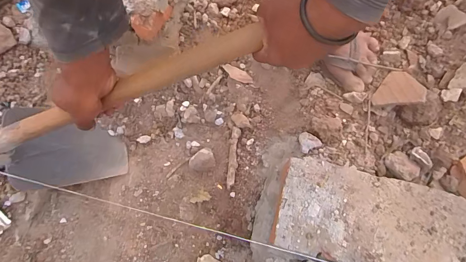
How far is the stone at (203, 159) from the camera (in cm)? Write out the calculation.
Edges: (188, 162), (215, 162)
True size: about 6.3 cm
Apparent size = 215 - 188 = 27 px
Focal length: about 310 px
Depth = focal length * true size / apparent size = 310 * 6.3 / 27 = 72.3 cm
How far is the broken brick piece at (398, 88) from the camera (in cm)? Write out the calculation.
Edges: (371, 96), (426, 94)
True size: about 10.6 cm
Apparent size = sqrt((426 - 371)^2 + (96 - 94)^2) = 55 px
Depth = focal length * true size / apparent size = 310 * 10.6 / 55 = 59.7 cm
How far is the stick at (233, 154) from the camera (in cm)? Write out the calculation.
Edges: (236, 126), (230, 188)
True size: about 14.2 cm
Apparent size = sqrt((236 - 230)^2 + (188 - 126)^2) = 62 px
Depth = focal length * true size / apparent size = 310 * 14.2 / 62 = 71.0 cm
